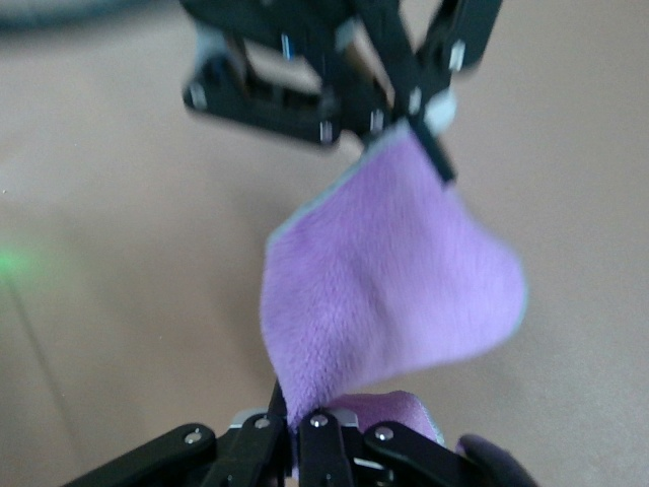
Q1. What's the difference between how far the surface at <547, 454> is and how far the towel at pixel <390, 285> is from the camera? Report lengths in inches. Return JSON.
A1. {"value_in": 6.4}

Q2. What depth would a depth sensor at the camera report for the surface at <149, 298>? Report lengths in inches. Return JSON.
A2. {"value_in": 19.1}

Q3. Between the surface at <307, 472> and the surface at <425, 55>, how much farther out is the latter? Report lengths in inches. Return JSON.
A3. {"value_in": 3.5}

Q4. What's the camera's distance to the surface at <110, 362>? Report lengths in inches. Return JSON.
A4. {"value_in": 19.3}

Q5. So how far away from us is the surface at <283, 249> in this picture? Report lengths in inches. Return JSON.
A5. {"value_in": 6.9}

